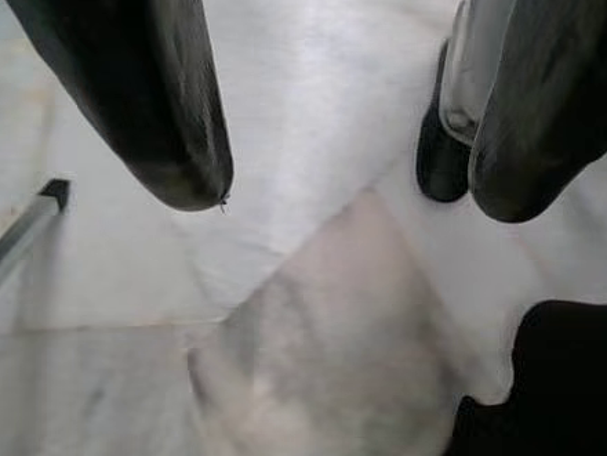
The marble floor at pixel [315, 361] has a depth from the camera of 62.8 cm.
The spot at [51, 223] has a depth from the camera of 64.7 cm.
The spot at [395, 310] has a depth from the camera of 62.2 cm.
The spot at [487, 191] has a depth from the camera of 9.9 cm.
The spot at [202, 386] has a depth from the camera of 63.3 cm.
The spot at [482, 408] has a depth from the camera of 59.6 cm.
